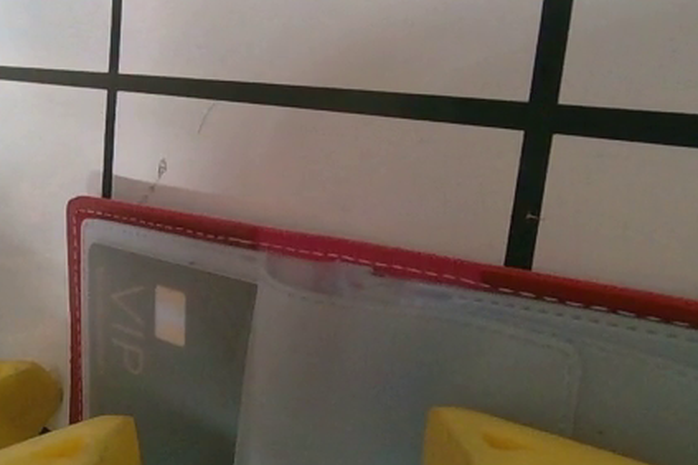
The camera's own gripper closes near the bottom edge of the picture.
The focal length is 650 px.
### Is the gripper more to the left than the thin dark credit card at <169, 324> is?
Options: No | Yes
No

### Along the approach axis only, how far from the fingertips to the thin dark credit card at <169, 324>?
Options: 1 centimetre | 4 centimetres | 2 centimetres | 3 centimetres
4 centimetres

